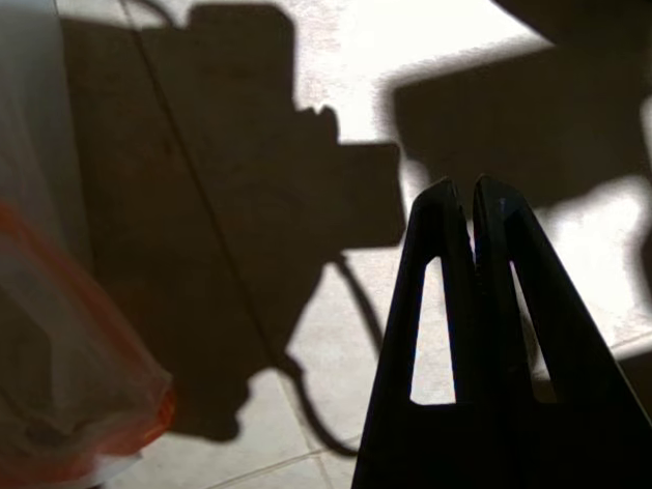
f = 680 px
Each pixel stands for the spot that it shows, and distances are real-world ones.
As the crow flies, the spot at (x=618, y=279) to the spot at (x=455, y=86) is 15.1 centimetres.
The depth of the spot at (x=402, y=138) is 36.2 centimetres.
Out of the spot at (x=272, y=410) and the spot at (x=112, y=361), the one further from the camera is the spot at (x=272, y=410).
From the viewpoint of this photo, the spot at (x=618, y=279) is 38.4 centimetres away.
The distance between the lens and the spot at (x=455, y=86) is 35.6 centimetres.
